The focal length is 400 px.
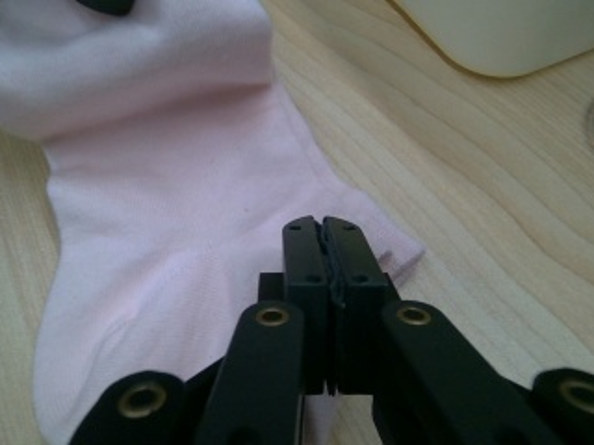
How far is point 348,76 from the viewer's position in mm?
164

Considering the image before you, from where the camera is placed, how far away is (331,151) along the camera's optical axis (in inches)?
5.73

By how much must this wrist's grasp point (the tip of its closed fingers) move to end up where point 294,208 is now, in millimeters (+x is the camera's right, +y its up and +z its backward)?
(-6, 10, -4)

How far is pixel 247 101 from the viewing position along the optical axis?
0.134 metres

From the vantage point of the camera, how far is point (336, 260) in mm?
75

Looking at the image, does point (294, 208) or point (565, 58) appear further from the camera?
point (565, 58)

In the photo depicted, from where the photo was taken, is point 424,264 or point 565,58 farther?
point 565,58

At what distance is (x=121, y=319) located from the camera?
100 mm

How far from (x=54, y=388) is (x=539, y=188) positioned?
0.159 metres

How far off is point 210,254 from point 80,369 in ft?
0.135

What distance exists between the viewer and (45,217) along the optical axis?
126 millimetres

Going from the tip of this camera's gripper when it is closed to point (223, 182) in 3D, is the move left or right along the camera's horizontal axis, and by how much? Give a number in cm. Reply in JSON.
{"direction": "left", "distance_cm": 2.8}

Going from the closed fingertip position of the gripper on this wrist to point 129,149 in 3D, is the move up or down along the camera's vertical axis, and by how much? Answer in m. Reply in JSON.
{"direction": "up", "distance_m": 0.029}

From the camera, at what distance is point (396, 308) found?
0.064 metres

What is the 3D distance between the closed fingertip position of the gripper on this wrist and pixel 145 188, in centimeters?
5.4

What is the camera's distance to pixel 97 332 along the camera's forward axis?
9.8cm

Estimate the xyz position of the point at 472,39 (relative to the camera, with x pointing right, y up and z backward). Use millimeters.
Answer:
(66, 69, -154)

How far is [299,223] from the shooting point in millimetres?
90

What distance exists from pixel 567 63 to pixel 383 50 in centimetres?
7.8

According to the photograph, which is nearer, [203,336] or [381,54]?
[203,336]

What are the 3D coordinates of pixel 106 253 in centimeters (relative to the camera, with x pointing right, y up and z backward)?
(-5.1, -0.8, -10.7)

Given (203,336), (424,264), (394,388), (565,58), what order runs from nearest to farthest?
(394,388) → (203,336) → (424,264) → (565,58)

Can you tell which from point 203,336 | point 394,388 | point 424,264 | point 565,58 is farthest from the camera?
point 565,58

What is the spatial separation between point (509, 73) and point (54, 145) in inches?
6.48

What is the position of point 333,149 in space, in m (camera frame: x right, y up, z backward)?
(0.013, 0.026, -0.146)

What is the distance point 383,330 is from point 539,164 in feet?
0.390

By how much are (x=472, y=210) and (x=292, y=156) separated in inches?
2.48
